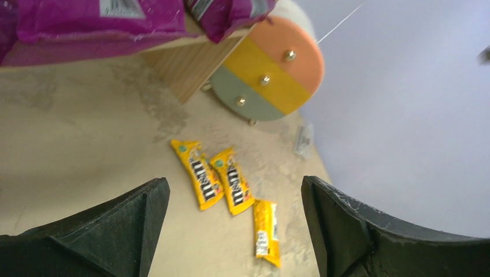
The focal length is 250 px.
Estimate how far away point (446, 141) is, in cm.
61.5
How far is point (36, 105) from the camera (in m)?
0.330
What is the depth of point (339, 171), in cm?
80.7
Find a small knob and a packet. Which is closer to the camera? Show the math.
Small knob: pixel (290, 55), depth ~ 47.7 cm
Packet: pixel (208, 187), depth ~ 43.3 cm
Depths: 43.3 < 47.7
Answer: packet
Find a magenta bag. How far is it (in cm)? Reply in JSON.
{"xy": [222, 15], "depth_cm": 26.9}
